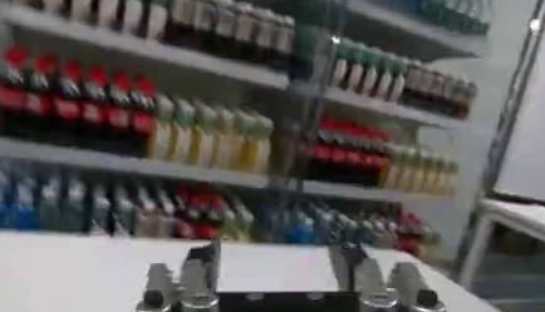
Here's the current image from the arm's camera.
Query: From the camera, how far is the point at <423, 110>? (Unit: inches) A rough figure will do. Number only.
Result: 71
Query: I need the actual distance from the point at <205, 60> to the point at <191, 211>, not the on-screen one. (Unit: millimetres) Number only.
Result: 499
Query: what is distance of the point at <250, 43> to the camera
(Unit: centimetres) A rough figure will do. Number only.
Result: 139
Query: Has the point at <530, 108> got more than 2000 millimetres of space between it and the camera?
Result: Yes
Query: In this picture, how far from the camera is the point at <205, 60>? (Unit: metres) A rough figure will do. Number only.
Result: 1.29
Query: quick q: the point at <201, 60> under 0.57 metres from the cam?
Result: No
